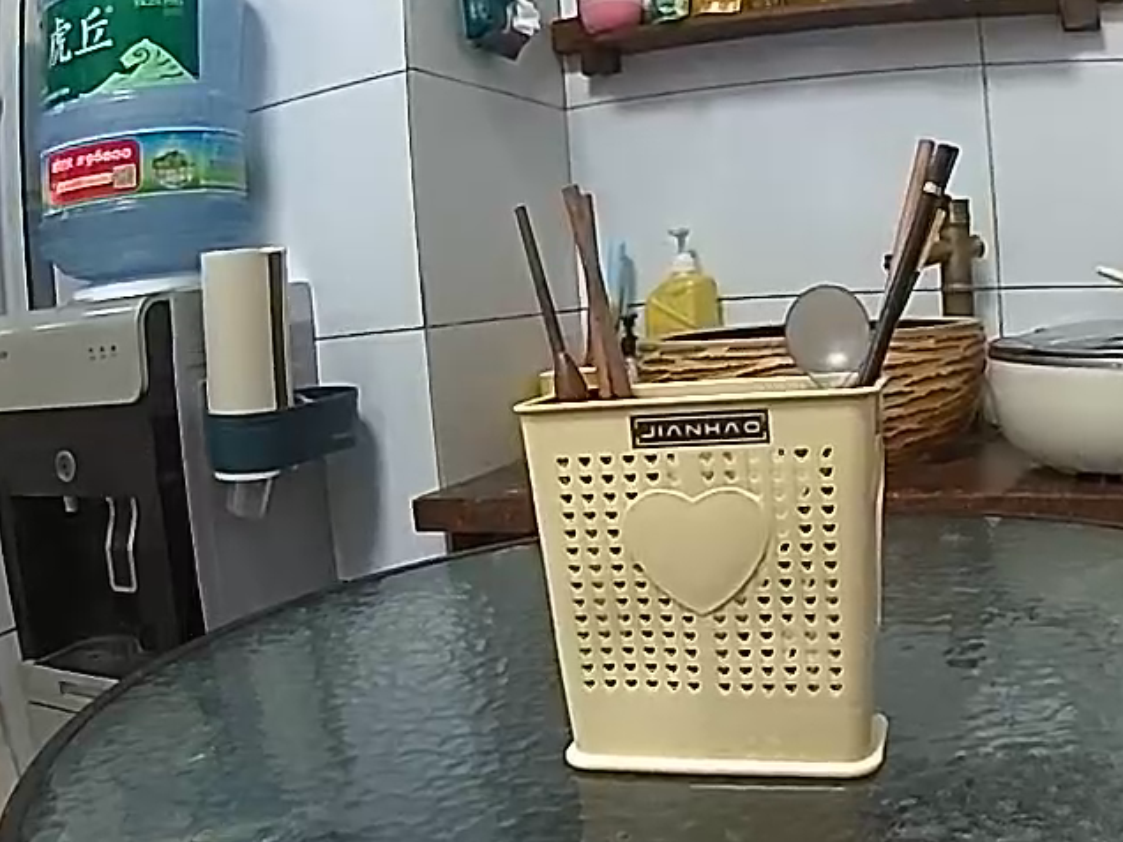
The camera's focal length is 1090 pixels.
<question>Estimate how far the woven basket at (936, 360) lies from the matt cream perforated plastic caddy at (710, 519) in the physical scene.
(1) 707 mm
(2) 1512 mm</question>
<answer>(1)</answer>
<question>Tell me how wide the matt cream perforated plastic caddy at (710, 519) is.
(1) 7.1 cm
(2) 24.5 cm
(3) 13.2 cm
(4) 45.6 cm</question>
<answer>(3)</answer>
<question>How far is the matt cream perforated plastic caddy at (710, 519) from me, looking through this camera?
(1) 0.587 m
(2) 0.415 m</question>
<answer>(2)</answer>
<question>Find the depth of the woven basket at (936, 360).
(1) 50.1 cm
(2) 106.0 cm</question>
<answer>(2)</answer>
